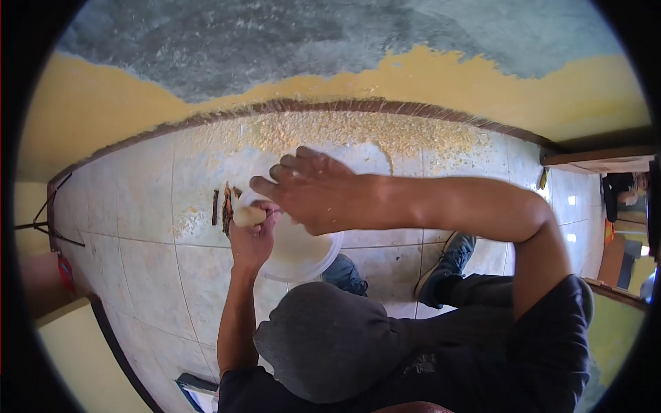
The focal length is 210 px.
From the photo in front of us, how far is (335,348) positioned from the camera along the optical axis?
0.14 metres

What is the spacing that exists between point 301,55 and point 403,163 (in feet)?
1.30

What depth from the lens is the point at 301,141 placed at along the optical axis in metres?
0.55

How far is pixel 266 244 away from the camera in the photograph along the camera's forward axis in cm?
31.9

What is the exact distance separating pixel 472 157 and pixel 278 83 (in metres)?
0.61

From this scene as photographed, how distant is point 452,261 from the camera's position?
515mm

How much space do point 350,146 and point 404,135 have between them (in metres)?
0.16

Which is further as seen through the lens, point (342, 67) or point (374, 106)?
point (374, 106)

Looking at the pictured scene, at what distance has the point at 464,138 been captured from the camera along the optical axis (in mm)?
575

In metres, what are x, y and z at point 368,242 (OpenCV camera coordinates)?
(0.081, 0.094, 0.572)

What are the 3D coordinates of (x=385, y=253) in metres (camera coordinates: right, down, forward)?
(0.130, 0.127, 0.578)

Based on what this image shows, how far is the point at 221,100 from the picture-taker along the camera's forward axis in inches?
16.28

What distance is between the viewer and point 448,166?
578mm

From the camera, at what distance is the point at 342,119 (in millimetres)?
552

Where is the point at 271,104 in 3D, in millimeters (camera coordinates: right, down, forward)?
(-174, -266, 481)

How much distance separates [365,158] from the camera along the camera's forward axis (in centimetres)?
56.2

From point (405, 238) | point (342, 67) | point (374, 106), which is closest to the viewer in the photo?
point (342, 67)

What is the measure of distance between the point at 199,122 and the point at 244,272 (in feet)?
1.60

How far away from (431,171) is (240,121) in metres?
0.58

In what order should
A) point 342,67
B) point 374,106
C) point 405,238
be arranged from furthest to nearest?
point 405,238, point 374,106, point 342,67

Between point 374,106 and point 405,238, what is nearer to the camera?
point 374,106

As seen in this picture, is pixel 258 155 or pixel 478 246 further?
pixel 478 246

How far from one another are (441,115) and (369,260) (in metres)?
0.47
